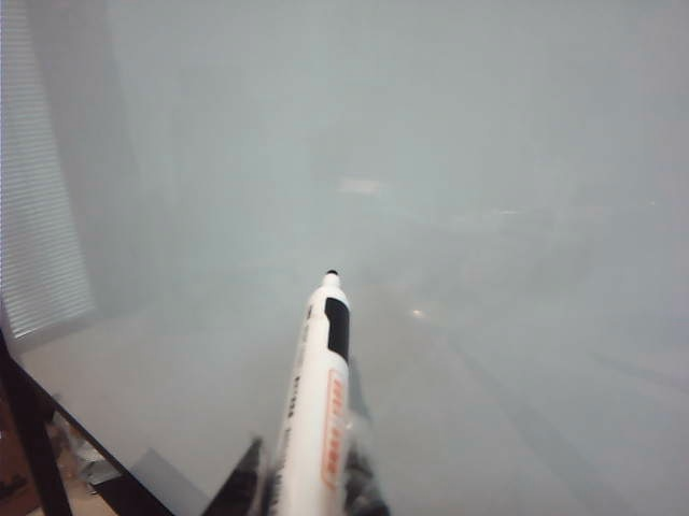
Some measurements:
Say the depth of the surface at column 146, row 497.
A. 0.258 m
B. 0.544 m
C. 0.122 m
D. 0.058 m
B
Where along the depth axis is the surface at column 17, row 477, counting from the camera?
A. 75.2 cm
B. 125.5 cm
B
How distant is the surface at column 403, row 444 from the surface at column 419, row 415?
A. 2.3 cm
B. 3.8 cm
A
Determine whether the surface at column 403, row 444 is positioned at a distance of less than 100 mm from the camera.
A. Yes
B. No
B
